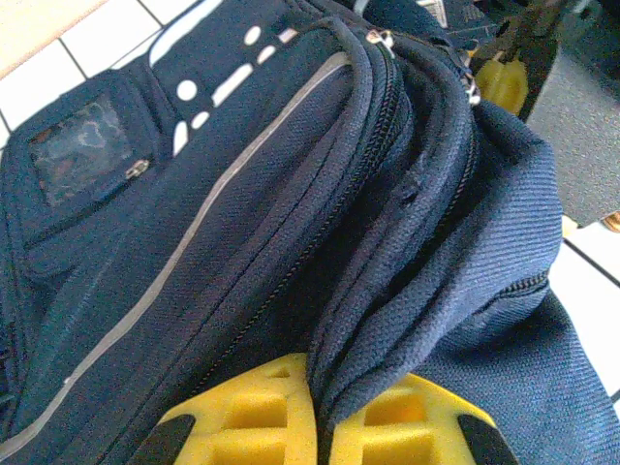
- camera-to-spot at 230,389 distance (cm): 7
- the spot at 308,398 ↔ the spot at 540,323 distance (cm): 7
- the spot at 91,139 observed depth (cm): 30
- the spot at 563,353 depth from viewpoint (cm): 9
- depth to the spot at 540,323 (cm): 10
